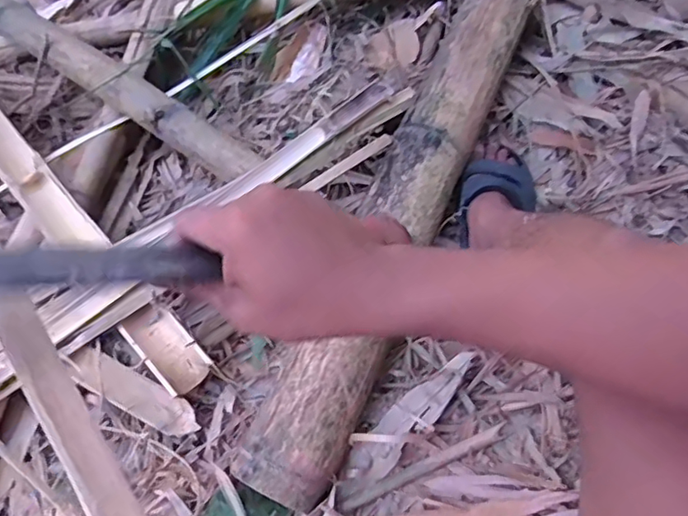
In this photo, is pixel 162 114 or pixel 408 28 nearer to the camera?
pixel 162 114

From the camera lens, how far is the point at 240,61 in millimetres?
1049

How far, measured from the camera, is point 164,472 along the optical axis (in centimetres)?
73.2

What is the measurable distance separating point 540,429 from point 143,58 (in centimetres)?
85.7

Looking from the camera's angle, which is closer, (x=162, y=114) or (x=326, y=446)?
(x=326, y=446)

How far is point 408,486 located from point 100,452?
46.8cm

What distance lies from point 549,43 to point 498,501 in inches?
28.05

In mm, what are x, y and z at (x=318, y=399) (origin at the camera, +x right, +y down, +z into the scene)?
(-29, 164, 654)

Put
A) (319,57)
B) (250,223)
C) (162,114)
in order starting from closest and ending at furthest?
(250,223), (162,114), (319,57)

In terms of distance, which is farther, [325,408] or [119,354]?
[119,354]

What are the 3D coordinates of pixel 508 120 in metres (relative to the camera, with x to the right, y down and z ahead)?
(0.269, -0.223, 0.894)

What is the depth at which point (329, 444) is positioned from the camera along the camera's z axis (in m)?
0.654

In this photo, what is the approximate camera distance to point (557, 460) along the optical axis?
0.618 m

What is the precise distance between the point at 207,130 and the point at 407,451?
1.857ft

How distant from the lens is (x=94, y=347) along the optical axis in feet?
2.581

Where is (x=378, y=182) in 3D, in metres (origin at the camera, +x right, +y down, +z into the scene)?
(0.049, -0.104, 0.772)

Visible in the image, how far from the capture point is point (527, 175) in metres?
0.822

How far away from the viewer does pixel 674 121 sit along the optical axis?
747 millimetres

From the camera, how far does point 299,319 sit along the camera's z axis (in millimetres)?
306

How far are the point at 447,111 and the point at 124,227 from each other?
1.795 feet

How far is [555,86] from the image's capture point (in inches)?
32.76

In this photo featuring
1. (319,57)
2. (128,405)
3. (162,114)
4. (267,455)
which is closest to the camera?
(267,455)

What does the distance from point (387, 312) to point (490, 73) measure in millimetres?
631
